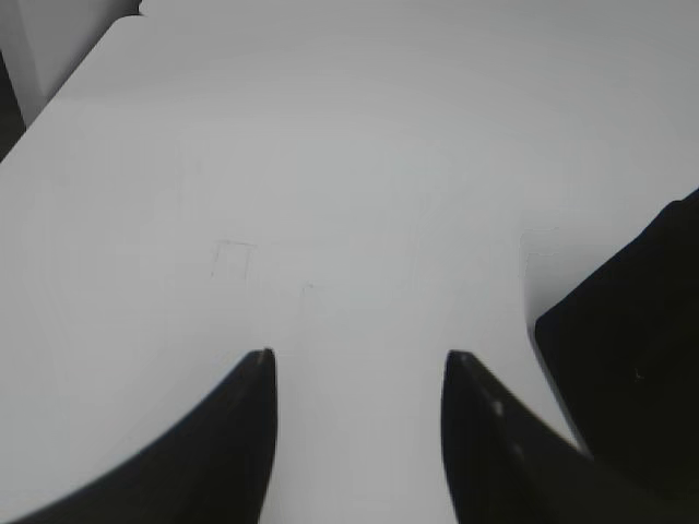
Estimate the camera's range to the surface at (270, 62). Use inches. 21.6
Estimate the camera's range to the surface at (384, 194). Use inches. 17.1
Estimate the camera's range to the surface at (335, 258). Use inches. 15.1
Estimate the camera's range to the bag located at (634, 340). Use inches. 11.4
